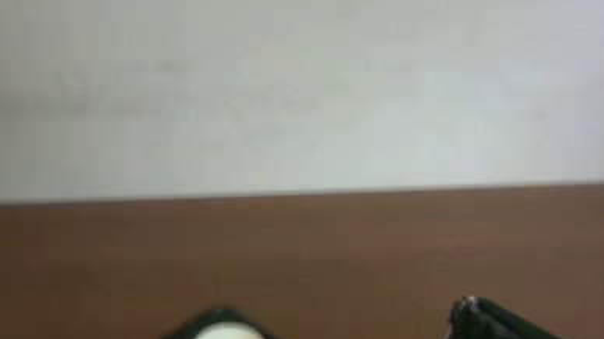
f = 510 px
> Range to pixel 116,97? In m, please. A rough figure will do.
0.58 m.
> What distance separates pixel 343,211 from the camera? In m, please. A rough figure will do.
0.62 m.
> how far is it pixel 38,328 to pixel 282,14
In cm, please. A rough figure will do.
41 cm.
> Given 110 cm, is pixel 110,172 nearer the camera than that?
Yes.
